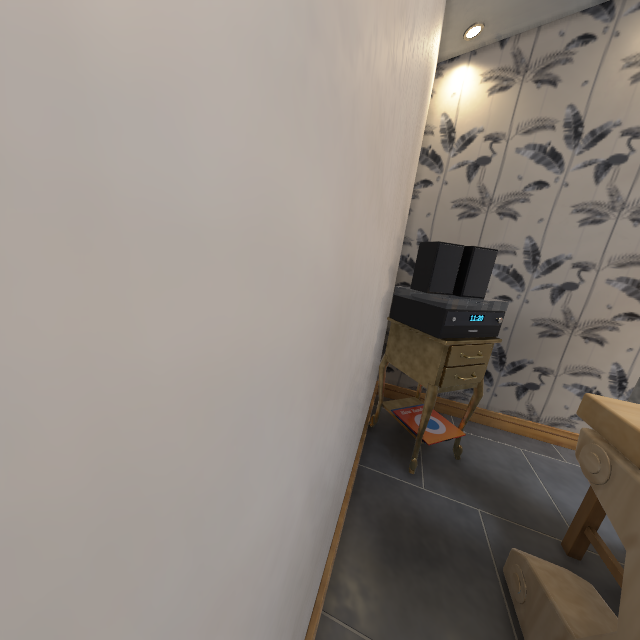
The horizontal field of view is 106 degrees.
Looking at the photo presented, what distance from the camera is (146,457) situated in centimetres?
7.4

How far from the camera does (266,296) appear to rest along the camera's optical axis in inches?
4.81

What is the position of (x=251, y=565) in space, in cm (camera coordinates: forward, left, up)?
(17.2, 4.9, -17.6)

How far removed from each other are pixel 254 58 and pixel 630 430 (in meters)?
0.916

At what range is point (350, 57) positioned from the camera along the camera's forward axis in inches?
6.54

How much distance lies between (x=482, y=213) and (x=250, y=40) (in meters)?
1.792

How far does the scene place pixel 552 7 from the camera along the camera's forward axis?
1.135 metres

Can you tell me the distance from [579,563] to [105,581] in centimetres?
157.9

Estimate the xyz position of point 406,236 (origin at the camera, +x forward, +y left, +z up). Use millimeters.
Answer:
(1620, -586, 565)

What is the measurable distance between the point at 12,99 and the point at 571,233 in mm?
2001

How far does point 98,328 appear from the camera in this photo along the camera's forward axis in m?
0.056

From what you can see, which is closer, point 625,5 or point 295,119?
point 295,119

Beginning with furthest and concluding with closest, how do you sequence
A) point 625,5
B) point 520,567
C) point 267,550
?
point 625,5, point 520,567, point 267,550

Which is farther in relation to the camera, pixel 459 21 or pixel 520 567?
pixel 459 21

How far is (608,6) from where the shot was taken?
113.3 centimetres

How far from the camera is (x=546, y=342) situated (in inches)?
58.12

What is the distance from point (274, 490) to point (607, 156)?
208.2 cm

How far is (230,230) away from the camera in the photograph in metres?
0.090

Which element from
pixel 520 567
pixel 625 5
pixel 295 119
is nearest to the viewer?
pixel 295 119

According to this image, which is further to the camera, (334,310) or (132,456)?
(334,310)

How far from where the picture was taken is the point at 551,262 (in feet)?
4.565

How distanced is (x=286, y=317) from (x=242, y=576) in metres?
0.177

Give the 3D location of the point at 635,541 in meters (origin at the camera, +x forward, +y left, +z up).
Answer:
(0.467, -0.616, -0.432)
